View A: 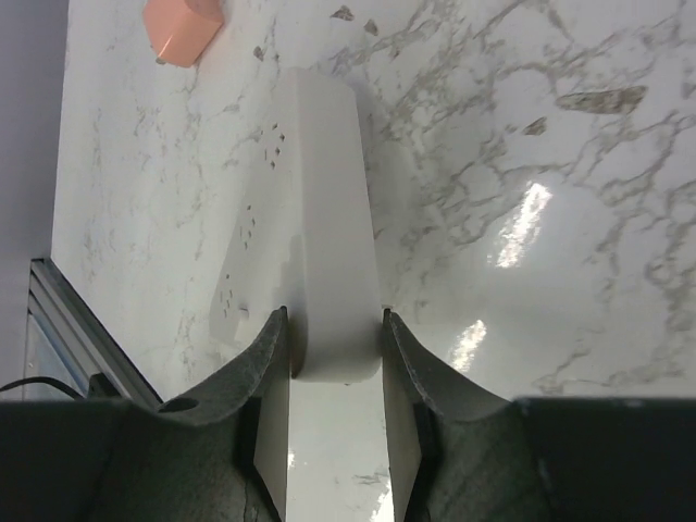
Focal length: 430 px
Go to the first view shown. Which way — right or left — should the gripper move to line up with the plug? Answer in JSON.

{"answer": "left"}

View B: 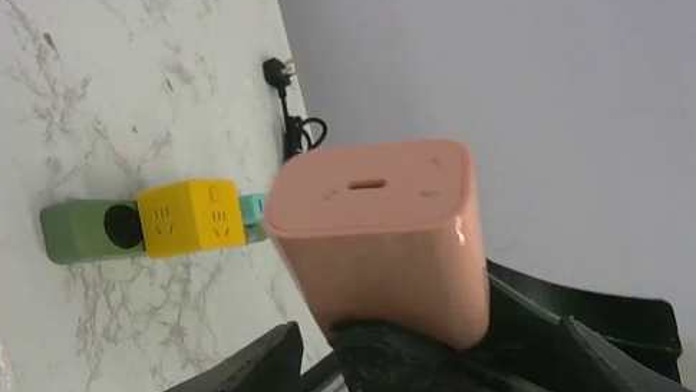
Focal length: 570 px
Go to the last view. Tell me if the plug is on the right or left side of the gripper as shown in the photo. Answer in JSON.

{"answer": "left"}

